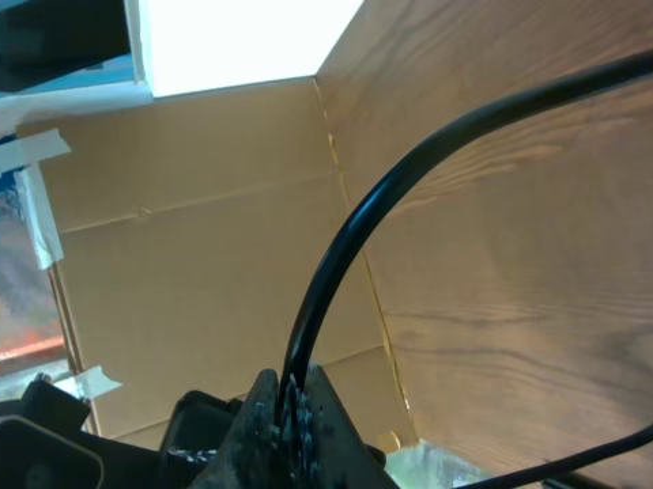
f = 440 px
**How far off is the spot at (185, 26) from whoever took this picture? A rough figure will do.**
0.67 m

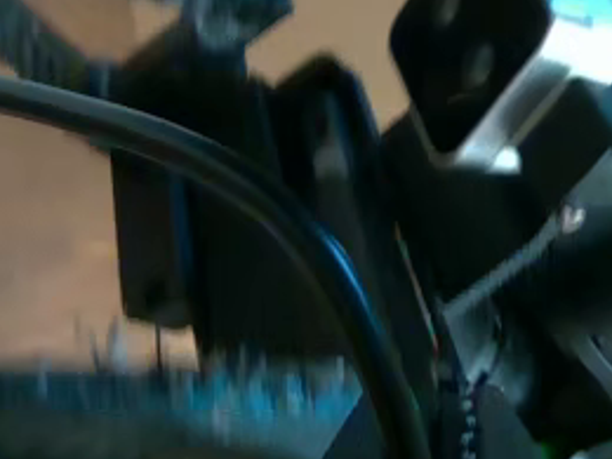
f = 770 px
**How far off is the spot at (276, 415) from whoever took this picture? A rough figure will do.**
0.12 m

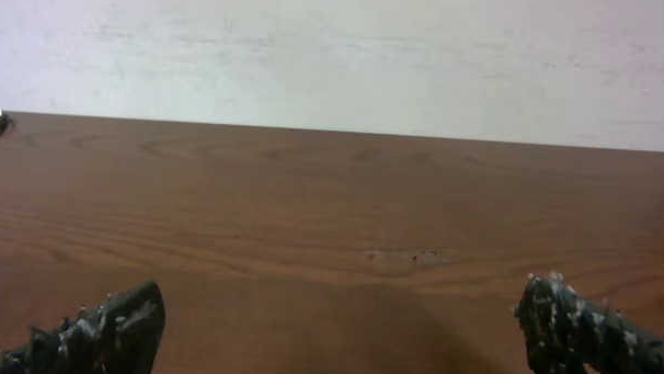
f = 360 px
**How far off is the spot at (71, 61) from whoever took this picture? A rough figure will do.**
0.59 m

